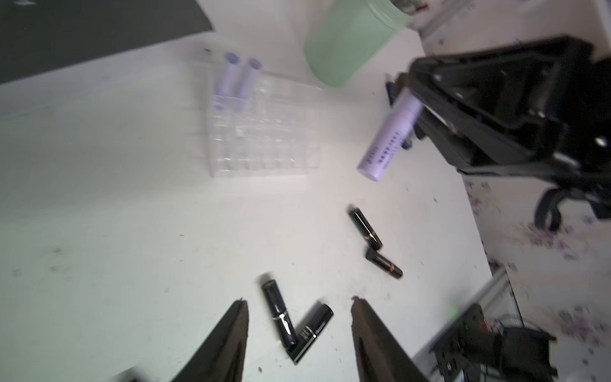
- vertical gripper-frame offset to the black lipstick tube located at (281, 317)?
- down: 6.5 inches
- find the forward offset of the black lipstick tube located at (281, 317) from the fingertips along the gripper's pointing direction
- approximately 4.2 inches
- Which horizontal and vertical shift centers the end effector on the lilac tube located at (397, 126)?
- right: 2.5 inches and up: 2.3 inches
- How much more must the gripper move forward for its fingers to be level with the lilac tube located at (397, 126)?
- approximately 3.1 inches
